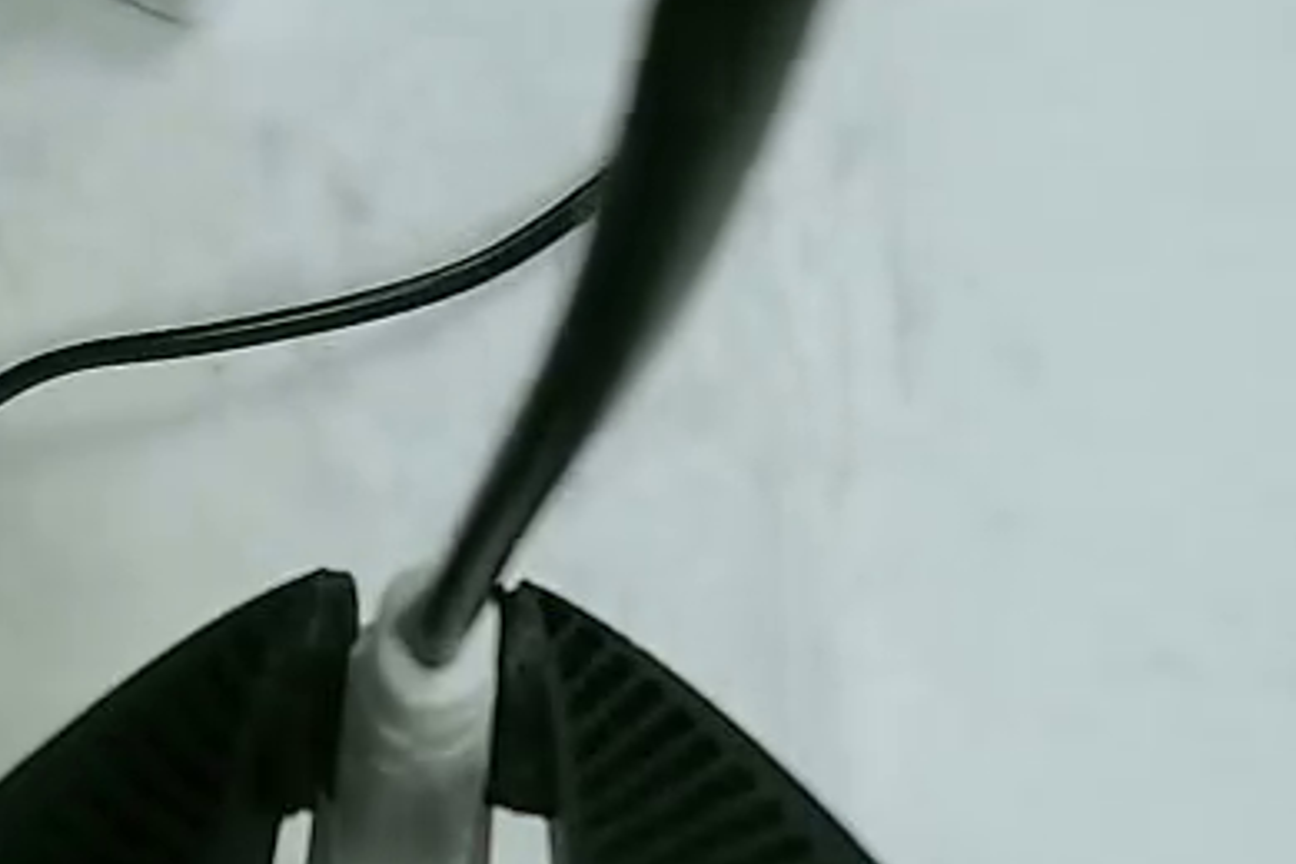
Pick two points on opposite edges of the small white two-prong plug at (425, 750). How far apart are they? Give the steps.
Real size ≈ 1.3 cm
Opposite edges: (339, 742), (491, 757)
Size in the image = √((491 - 339)² + (757 - 742)²) = 153 px
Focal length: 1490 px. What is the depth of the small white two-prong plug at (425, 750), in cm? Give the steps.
Depth = focal length × real size / size in the image = 1490 × 1.3 / 153 = 12.7 cm
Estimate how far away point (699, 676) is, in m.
0.232
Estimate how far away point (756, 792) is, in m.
0.106
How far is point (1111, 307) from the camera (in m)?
0.257
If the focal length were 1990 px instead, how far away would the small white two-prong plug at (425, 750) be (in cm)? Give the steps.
Depth = focal length × real size / size in the image = 1990 × 1.3 / 153 = 16.9 cm
